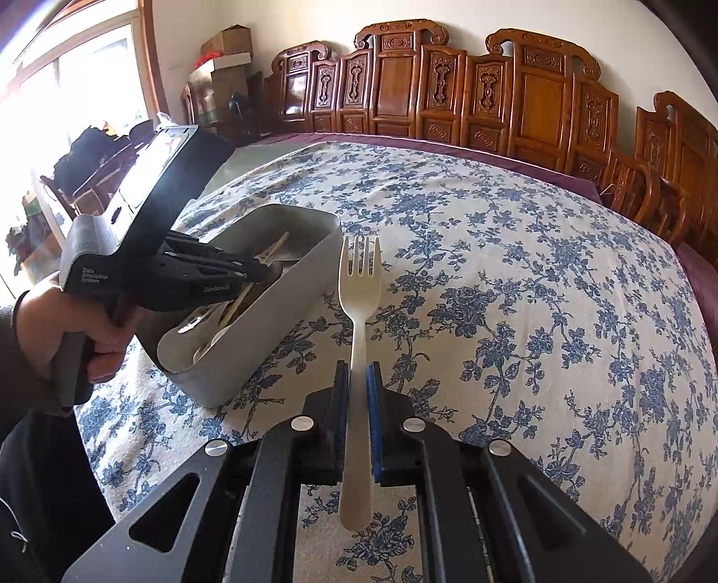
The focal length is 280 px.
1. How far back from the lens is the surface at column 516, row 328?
8.4 inches
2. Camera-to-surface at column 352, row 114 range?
49.5 inches
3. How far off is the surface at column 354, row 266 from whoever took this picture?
6.7 inches
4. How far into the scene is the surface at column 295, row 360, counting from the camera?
8.4 inches
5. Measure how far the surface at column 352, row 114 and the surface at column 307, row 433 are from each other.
62.8 inches
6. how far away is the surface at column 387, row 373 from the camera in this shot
7.8 inches
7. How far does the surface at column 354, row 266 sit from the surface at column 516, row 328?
6.1 inches
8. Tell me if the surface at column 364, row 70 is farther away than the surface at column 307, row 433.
yes
